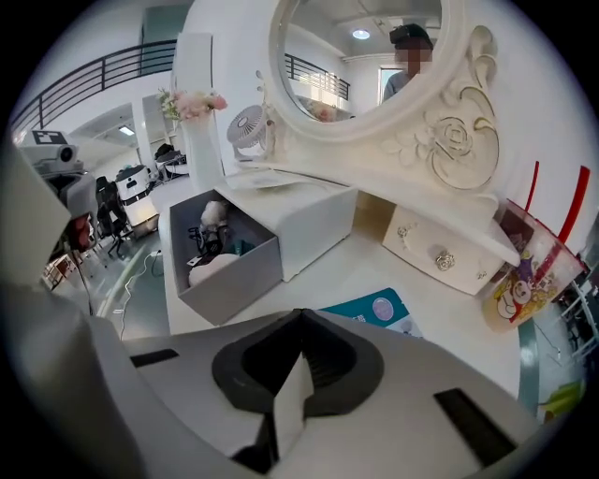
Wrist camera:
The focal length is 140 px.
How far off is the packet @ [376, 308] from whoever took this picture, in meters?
0.133 m.
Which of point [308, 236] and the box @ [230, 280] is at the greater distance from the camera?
Point [308, 236].
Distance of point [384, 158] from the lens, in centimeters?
23.5 cm.
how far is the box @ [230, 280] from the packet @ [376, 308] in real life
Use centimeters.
14.6 cm.
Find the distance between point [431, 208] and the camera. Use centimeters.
14.1 cm.
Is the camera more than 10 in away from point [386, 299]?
No.
